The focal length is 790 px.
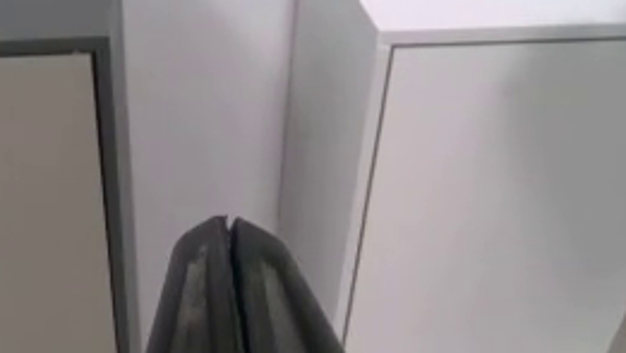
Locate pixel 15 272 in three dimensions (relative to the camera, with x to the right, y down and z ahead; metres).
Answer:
(-0.248, 0.078, 0.637)

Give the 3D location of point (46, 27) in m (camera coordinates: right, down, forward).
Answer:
(-0.189, -0.106, 0.560)

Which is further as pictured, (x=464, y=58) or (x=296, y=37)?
(x=296, y=37)

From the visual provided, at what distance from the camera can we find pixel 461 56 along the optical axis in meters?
0.609

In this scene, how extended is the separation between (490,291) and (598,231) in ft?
0.327

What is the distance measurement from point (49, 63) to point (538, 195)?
40.2cm

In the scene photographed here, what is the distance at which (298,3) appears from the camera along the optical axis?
2.828 feet

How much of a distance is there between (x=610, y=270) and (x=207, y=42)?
45.5 cm

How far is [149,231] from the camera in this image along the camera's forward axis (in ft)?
3.278

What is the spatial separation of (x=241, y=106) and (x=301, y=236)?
6.87 inches

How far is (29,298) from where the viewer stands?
654mm

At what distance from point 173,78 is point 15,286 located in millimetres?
337

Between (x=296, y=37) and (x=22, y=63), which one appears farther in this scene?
(x=296, y=37)

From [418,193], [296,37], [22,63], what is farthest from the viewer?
[296,37]

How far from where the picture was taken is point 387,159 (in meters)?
0.647

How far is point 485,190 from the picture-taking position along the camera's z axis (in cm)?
68.4

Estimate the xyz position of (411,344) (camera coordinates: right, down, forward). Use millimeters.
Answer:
(90, 159, 772)

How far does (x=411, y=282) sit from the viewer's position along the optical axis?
0.726 meters

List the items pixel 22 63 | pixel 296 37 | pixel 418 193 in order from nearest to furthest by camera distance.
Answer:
pixel 22 63 → pixel 418 193 → pixel 296 37

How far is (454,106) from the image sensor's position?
0.632 metres

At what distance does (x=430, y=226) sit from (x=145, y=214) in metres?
0.420

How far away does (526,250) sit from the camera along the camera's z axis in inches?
28.76
